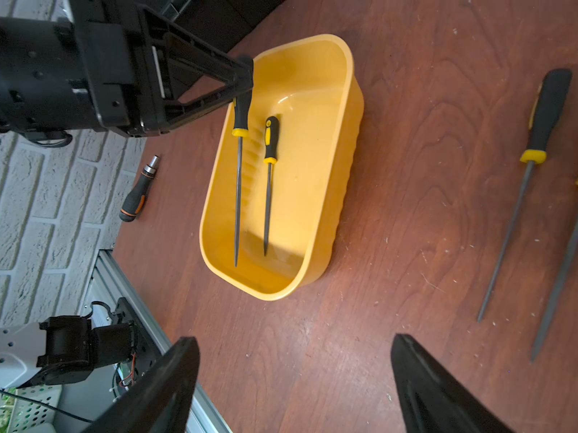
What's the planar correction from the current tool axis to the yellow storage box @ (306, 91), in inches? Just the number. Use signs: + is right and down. 0.4, -3.1
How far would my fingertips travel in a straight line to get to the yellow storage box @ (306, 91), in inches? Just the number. 11.3
